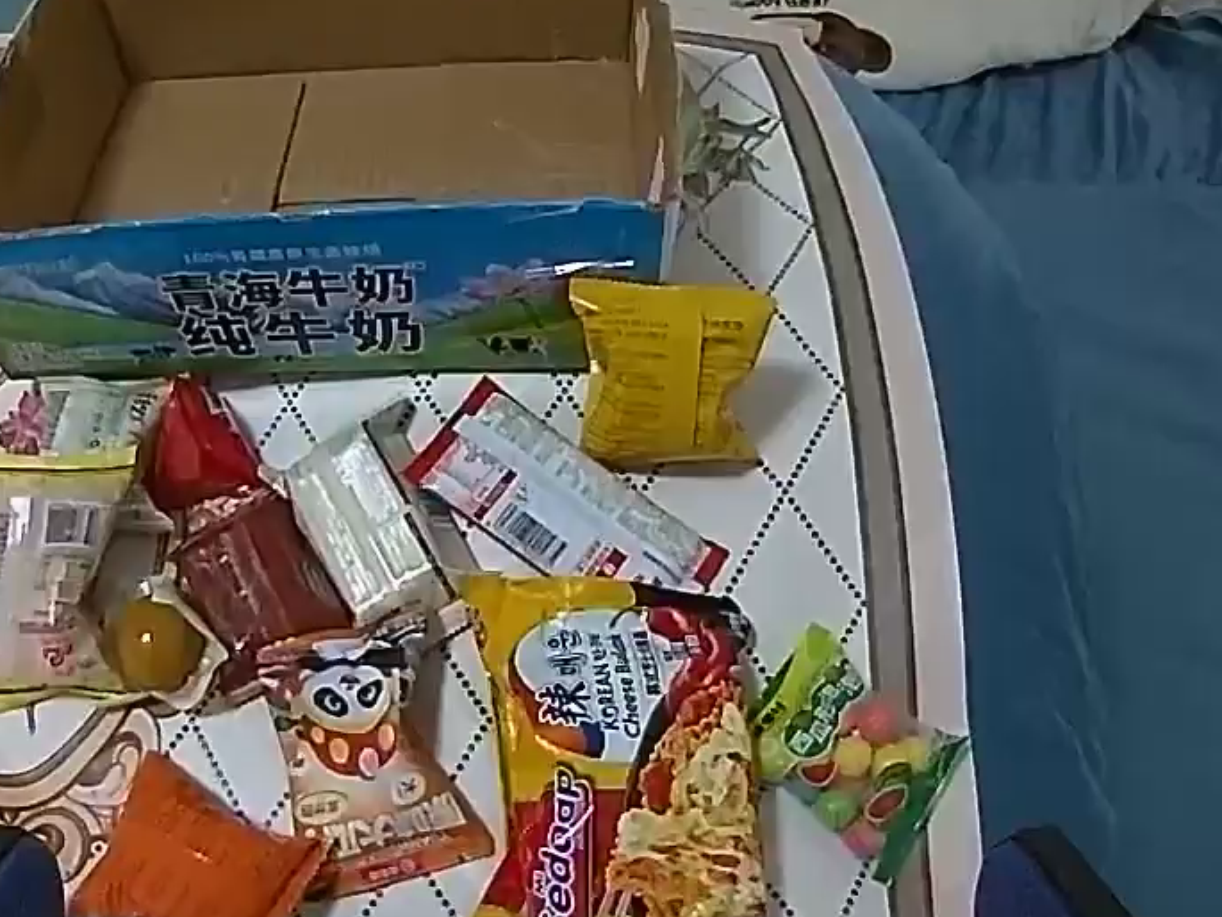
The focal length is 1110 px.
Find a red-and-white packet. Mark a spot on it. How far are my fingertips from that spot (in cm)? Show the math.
Where the fingertips would meet: at (531, 818), depth ≈ 12.9 cm
Red-and-white packet: at (564, 512), depth ≈ 50.0 cm
Forward = object depth - fingertip depth = 50.0 - 12.9 = 37.1 cm
Right of the fingertips ≈ 1.8 cm
Down from the fingertips ≈ -3.6 cm
Total distance = √(forward² + right² + down²) = √(37.1² + 1.8² + (-3.6)²) = 37.3 cm
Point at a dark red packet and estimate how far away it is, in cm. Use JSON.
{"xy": [252, 557], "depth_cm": 49.6}
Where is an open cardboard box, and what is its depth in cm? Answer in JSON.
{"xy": [314, 298], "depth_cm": 47.3}
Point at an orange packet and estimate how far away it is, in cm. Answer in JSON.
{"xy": [207, 887], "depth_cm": 42.2}
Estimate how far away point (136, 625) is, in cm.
47.8
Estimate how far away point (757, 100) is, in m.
0.66
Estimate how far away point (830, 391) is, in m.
0.53
